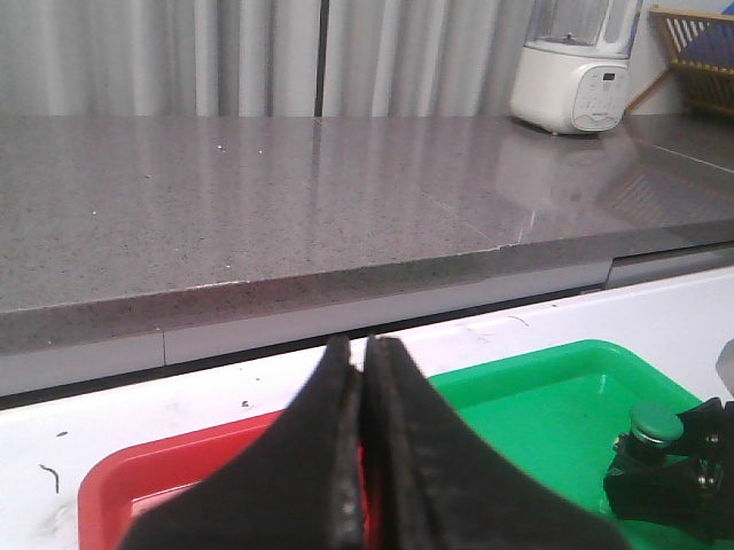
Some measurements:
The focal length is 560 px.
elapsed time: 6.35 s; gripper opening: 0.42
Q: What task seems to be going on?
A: A dark gripper seems to be handling a green-topped item over the green tray.
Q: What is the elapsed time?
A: 6.35 s
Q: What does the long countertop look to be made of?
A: polished stone, perhaps granite
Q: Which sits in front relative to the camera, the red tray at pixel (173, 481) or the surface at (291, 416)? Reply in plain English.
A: Of the red tray at pixel (173, 481) and the surface at (291, 416), the lower depth value goes to the surface at (291, 416).
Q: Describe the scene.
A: A red tray and a green tray sit side by side on a white surface, with dark gripper parts in front of them and a green-topped item at the right. Behind them is a long speckled brown-grey counter. A white appliance with a clear upper part stands on it near the back right.
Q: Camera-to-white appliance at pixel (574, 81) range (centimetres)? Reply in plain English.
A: The distance between the lens and the white appliance at pixel (574, 81) is 116.3 centimetres.
